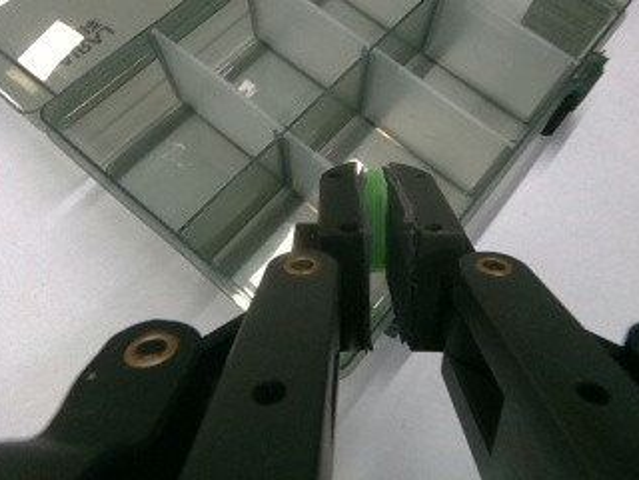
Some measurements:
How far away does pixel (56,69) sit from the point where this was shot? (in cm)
~19.2 cm

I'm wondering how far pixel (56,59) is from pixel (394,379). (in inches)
~7.7 in

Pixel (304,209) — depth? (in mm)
~181 mm

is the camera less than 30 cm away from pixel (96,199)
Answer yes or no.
Yes

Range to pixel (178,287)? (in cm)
~17.0 cm

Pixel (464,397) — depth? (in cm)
~7.6 cm

